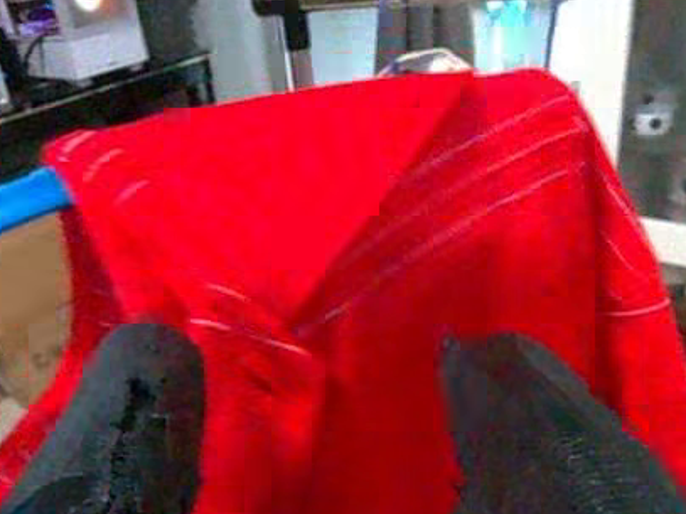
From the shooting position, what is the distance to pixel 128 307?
0.439ft

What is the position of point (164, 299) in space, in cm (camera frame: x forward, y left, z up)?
(13.6, 3.7, -0.9)

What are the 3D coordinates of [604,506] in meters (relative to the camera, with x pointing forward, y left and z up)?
(0.065, -0.024, -0.024)

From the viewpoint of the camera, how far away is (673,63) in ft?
3.15

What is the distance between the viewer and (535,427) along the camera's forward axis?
77 mm

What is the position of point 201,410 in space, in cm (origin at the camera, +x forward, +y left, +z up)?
(8.5, 1.8, -2.0)

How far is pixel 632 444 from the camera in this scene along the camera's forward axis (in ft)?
0.24

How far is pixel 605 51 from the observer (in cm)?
95.3

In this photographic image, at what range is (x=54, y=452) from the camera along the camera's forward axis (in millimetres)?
65

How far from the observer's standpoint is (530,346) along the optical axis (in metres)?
0.09

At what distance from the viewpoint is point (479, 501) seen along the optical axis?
0.276 feet

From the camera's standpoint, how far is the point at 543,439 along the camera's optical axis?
0.07 meters
